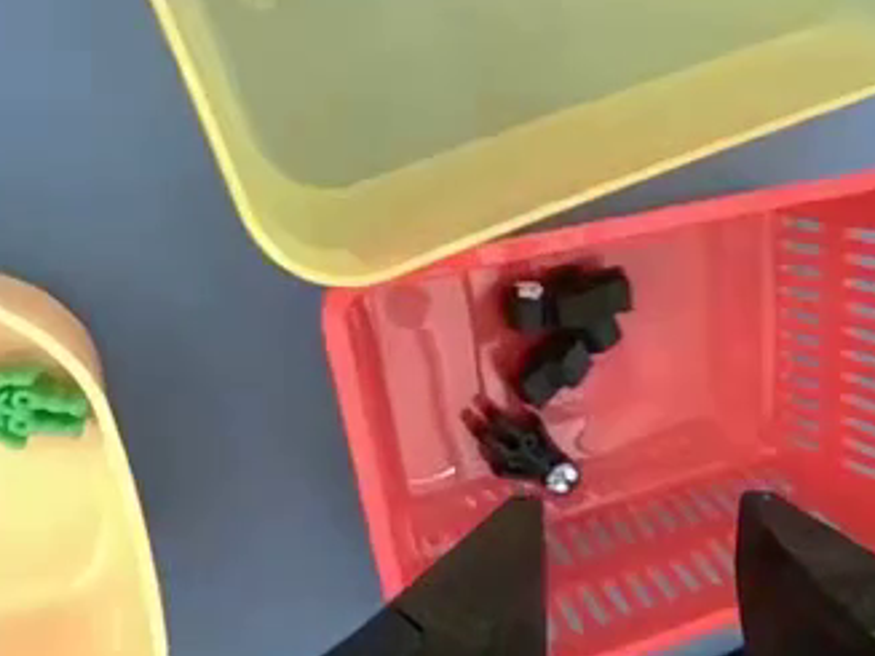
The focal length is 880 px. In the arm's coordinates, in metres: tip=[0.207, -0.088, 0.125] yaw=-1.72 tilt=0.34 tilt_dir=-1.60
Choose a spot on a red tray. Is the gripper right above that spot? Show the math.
Red tray: pixel (648, 397)
Going straight down, the gripper lands at: (426, 318)
Error right in the image ≈ 0.067 m
Error up in the image ≈ -0.030 m
Image right, in the arm's axes = (cos(yaw), sin(yaw)) = (cos(-1.72), sin(-1.72)) = (-0.149, -0.989)
Image up, in the arm's axes = (-sin(yaw), cos(yaw)) = (0.989, -0.149)
Move = error right * image right + error up * image up = 0.067 * (-0.149, -0.989) + (-0.030) * (0.989, -0.149) = (-0.040, -0.062) m
New position = tip + move = (0.207, -0.088) + (-0.040, -0.062) = (0.167, -0.150) m
Length of the move = sqrt((-0.040)^2 + (-0.062)^2) = 0.074 m
Lined up (within 0.02 m)? 0.074 >= 0.02, so no
